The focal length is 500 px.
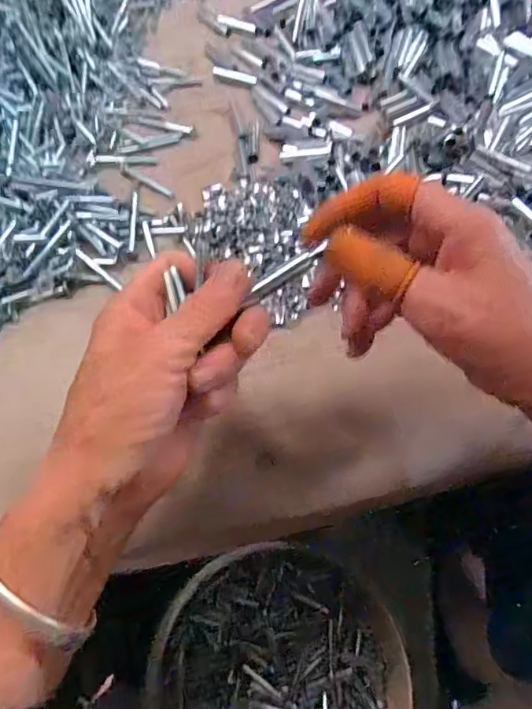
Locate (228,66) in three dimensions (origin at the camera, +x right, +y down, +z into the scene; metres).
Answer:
(-0.036, -0.279, 0.481)

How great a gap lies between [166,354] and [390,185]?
130 mm

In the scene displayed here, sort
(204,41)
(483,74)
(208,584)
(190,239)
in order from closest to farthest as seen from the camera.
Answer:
1. (190,239)
2. (483,74)
3. (204,41)
4. (208,584)

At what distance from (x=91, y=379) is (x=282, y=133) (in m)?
0.319

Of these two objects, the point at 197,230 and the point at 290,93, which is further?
the point at 290,93

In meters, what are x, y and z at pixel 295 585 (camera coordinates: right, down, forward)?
(0.033, 0.259, 0.557)

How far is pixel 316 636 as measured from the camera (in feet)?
1.765

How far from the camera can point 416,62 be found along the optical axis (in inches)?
18.95

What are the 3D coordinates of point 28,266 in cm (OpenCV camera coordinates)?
(-16.4, -6.1, 34.3)

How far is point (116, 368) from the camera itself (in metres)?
0.206

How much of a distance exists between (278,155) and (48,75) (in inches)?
8.52

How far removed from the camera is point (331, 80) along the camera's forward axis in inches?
18.35

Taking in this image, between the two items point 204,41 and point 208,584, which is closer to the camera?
point 204,41

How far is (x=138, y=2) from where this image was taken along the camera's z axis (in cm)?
51.5

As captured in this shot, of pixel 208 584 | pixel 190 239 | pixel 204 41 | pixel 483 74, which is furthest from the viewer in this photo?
pixel 208 584

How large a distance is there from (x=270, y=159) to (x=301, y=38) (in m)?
0.159

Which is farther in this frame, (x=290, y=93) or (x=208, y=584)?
(x=208, y=584)

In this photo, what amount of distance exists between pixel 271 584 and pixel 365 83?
0.528m

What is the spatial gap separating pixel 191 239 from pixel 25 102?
0.640 feet

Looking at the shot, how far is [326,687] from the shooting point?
52.0 centimetres

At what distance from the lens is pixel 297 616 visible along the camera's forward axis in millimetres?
545

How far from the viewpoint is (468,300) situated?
0.207 m

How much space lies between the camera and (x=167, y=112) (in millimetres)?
454
